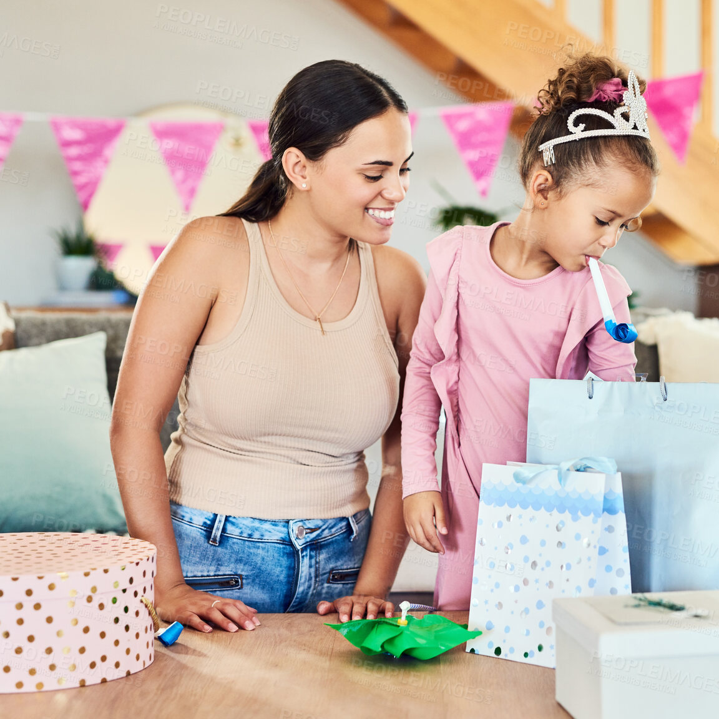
* **more distant: the spot at pixel [437, 343] or the white polka dot gift bag @ [543, 550]:** spot at pixel [437, 343]
* **the gold necklace @ [298, 287] vs the spot at pixel [676, 444] closest:** spot at pixel [676, 444]
* **measured depth of the spot at pixel [31, 399] (cm):** 270
* **the spot at pixel [714, 495] depth estimate (cm):** 160
* **Euclidean the white polka dot gift bag @ [543, 550]–the gold necklace @ [298, 287] (cm):** 67
